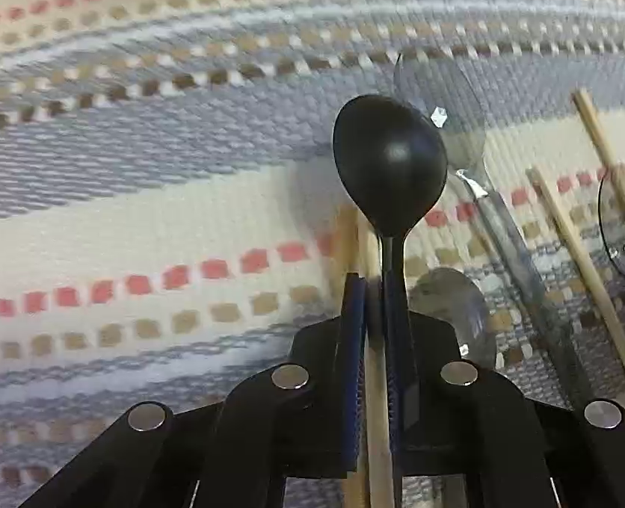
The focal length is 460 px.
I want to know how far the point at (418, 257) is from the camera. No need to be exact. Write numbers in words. sixteen centimetres
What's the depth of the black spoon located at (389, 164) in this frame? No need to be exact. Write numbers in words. twelve centimetres
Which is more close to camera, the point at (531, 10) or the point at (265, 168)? the point at (265, 168)
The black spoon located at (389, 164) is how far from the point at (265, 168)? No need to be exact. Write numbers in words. five centimetres
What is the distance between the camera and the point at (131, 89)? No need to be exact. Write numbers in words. fifteen centimetres
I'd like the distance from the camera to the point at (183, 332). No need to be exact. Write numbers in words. fourteen centimetres
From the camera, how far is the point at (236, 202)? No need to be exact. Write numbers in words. fifteen centimetres
